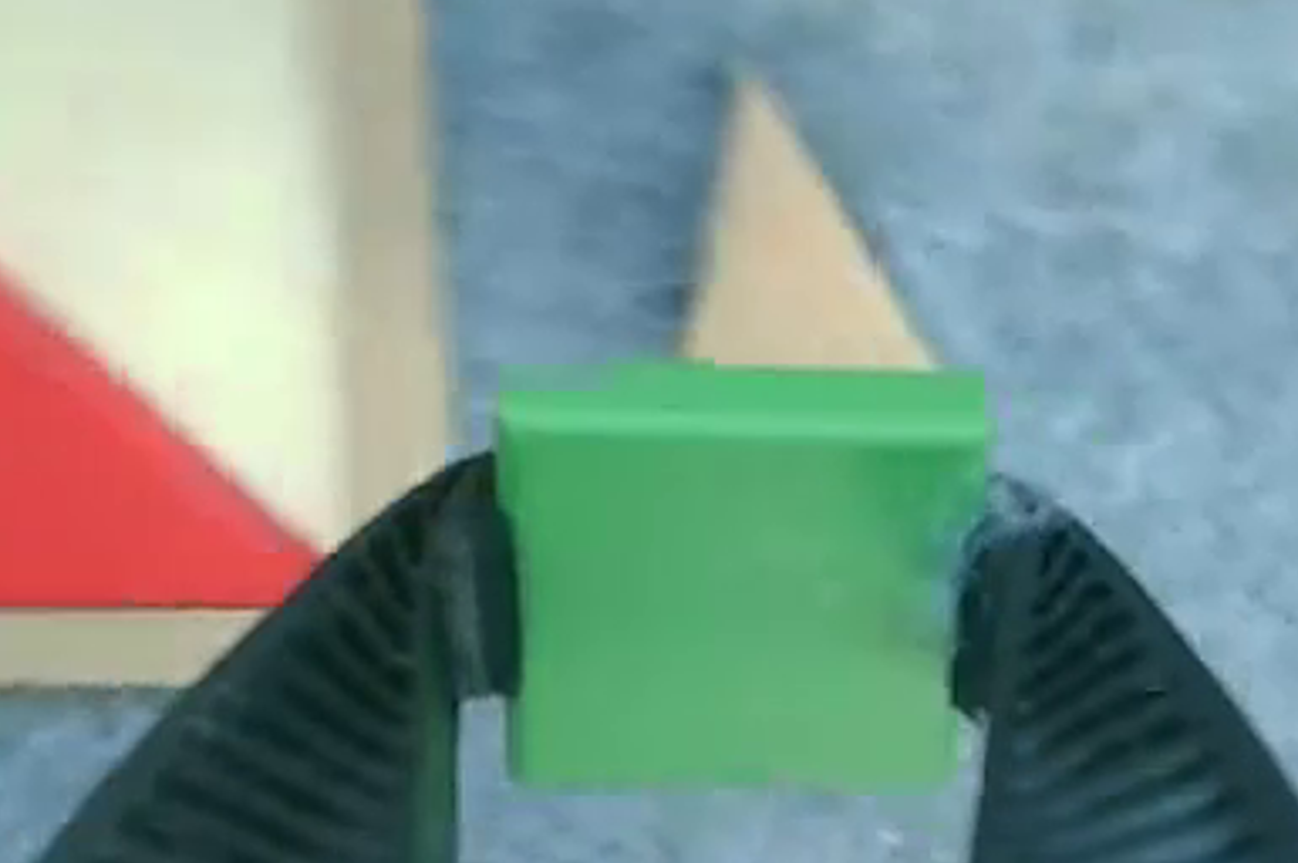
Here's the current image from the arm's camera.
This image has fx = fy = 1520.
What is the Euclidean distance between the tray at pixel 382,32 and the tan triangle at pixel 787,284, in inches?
2.1in
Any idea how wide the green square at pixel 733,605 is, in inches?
1.3in
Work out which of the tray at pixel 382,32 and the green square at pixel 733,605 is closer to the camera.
the green square
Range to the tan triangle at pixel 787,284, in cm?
17.1cm
